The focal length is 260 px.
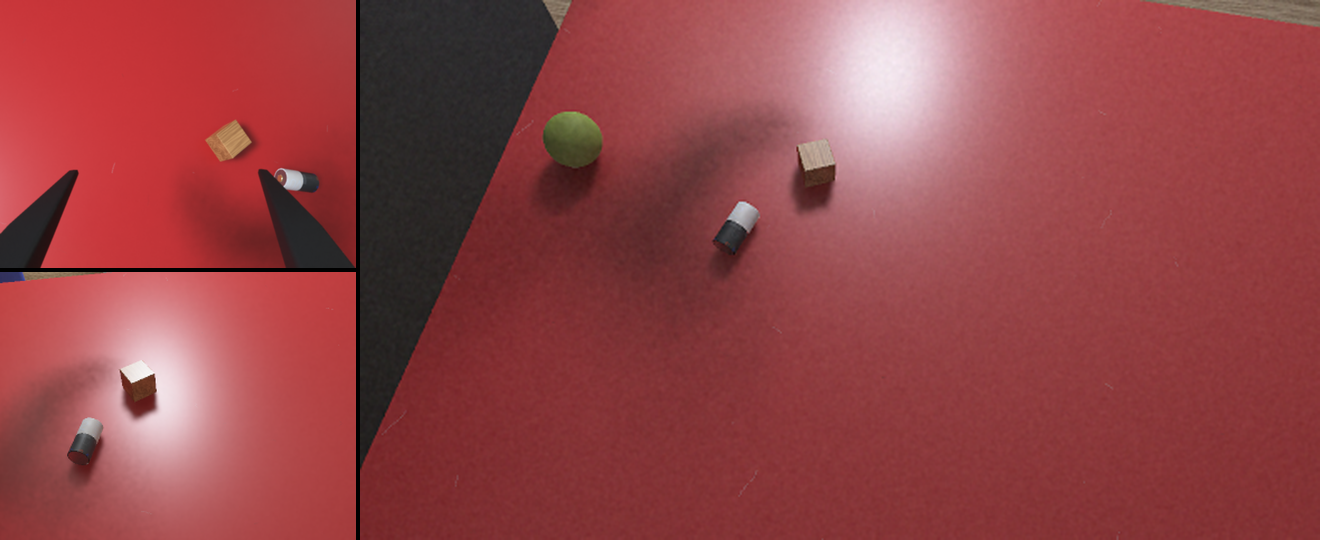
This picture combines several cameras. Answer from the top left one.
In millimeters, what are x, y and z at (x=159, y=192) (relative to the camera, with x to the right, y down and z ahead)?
(-21, 67, 294)

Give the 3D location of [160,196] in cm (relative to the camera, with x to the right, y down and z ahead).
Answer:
(-1.9, 7.2, 29.3)

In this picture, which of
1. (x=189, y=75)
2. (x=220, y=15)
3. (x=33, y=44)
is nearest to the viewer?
(x=33, y=44)

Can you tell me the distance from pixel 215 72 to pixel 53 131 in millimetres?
217

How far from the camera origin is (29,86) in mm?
276

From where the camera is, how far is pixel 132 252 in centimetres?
27.2

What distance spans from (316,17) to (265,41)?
128 mm

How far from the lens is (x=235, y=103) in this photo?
351 millimetres

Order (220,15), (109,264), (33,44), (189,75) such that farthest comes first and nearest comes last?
(220,15)
(189,75)
(33,44)
(109,264)

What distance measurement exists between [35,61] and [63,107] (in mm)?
60

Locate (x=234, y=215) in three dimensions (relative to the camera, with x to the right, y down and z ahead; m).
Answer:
(0.070, 0.100, 0.316)

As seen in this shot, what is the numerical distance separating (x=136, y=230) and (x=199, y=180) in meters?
0.09

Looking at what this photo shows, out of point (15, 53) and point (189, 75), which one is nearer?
point (15, 53)

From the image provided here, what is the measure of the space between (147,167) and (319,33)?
0.37m

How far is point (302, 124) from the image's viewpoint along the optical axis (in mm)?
379

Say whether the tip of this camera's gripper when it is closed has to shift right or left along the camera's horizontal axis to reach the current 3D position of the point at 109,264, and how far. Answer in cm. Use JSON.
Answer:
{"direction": "left", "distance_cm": 6.4}

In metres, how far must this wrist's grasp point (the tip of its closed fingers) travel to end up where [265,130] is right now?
0.25

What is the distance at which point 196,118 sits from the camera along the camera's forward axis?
0.33 m

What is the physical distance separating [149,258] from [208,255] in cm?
6.9

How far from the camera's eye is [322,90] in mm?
406

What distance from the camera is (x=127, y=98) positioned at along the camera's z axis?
0.31 meters

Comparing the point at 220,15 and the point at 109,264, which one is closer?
the point at 109,264

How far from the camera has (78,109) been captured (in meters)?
0.29

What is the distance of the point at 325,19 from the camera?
0.45 metres

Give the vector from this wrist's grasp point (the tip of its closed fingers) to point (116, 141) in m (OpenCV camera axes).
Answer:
(-0.063, -0.013, 0.143)
